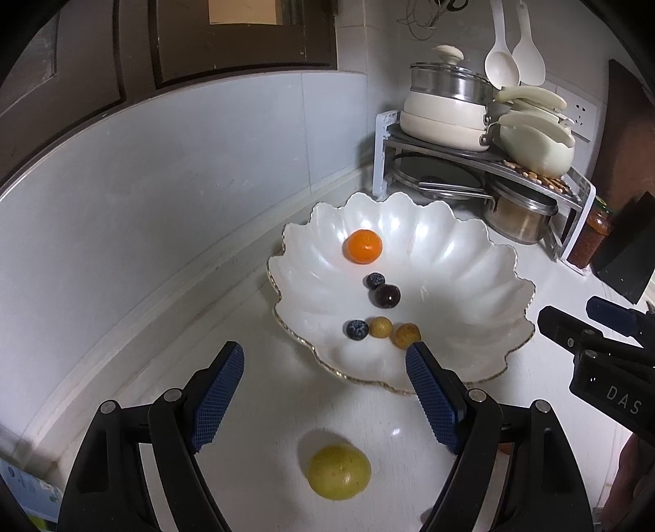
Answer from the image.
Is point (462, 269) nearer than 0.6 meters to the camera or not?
yes
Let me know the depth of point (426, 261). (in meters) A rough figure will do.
0.32
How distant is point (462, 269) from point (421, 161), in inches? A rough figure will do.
13
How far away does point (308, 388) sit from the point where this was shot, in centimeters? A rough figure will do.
22
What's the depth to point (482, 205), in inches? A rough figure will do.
16
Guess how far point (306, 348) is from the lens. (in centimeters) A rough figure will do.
25
